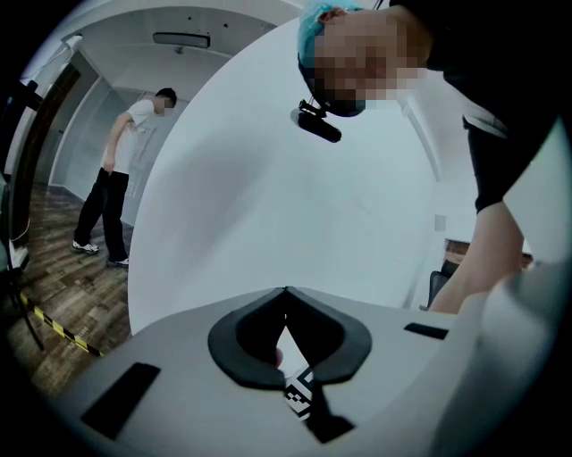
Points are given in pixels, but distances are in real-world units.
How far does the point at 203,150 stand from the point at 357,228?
572mm

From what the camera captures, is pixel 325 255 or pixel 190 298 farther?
pixel 325 255

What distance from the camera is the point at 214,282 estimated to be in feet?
1.043

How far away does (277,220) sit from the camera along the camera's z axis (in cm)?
36.8

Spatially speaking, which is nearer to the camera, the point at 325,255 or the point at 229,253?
the point at 229,253

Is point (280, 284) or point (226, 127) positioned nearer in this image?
point (226, 127)

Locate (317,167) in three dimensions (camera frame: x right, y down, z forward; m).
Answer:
(0.104, -0.180, 0.401)

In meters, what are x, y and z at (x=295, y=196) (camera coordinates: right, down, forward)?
(0.031, -0.079, 0.382)

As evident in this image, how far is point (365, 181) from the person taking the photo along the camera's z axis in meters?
0.493

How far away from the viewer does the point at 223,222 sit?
0.316 metres

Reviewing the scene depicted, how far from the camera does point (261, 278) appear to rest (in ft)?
1.201

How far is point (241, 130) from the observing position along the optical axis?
0.305 metres

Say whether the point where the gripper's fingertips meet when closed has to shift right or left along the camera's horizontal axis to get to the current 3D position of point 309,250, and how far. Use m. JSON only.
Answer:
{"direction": "right", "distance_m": 0.071}

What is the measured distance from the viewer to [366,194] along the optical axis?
500 mm

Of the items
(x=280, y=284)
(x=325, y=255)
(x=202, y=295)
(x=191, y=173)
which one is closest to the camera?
(x=191, y=173)

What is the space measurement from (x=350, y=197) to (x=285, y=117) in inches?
13.85

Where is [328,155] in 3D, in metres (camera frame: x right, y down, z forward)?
(0.147, -0.231, 0.412)

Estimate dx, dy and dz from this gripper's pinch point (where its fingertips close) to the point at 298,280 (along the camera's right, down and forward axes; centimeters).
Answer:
(3.5, 12.9, 30.3)

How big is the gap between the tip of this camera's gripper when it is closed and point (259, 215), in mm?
261

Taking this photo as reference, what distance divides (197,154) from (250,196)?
0.172 m

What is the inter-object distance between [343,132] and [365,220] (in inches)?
14.24

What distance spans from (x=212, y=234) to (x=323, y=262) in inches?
14.16

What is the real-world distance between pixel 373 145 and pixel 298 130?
0.396m

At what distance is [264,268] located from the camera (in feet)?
1.201

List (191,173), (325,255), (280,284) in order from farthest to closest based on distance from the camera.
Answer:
(325,255), (280,284), (191,173)

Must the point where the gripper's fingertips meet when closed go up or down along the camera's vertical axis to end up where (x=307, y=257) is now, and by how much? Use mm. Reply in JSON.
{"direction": "down", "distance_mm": 53}

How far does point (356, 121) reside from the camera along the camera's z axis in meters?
0.454
